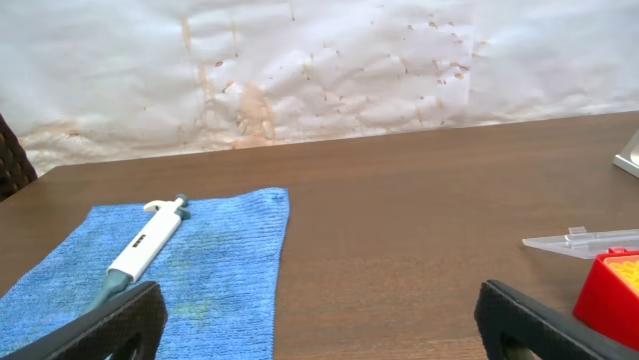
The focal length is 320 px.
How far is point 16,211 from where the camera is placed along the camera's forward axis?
1.643ft

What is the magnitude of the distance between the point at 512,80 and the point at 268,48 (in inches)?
16.96

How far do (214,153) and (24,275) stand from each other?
326 mm

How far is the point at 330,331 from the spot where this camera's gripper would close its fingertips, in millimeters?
197

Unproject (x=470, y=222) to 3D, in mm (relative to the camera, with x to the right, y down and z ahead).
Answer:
(182, 47, 370)

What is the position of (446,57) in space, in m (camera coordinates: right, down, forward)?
(0.228, -0.210, 0.548)

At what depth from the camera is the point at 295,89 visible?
1.894ft

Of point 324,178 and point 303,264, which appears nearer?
point 303,264

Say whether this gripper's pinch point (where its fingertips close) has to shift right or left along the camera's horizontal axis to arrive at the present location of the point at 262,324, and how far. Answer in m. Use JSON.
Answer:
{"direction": "left", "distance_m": 0.044}

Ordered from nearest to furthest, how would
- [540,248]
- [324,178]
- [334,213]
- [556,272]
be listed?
[556,272] → [540,248] → [334,213] → [324,178]

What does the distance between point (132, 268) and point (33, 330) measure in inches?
3.72

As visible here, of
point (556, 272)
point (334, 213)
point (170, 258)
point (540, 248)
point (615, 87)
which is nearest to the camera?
point (556, 272)

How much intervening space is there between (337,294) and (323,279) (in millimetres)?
23

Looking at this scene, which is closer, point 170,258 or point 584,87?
point 170,258

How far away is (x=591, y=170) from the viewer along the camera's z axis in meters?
0.434

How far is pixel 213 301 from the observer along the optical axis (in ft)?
1.011

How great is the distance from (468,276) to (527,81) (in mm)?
440

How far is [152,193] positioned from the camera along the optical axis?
1.657 feet

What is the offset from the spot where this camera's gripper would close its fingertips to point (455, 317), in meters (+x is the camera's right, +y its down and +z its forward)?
(0.120, 0.079, 0.174)

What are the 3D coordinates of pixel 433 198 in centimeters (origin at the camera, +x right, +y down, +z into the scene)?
(15.7, 2.2, 41.9)

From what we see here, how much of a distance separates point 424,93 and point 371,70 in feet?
0.345

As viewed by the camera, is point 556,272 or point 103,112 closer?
point 556,272

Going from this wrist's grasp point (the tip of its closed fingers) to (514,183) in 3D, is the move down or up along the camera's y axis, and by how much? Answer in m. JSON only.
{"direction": "up", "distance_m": 0.033}

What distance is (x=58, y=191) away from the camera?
1.789ft

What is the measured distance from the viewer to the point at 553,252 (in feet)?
1.043

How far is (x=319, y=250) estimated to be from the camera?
14.11 inches

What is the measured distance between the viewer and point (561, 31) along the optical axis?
1.740 ft
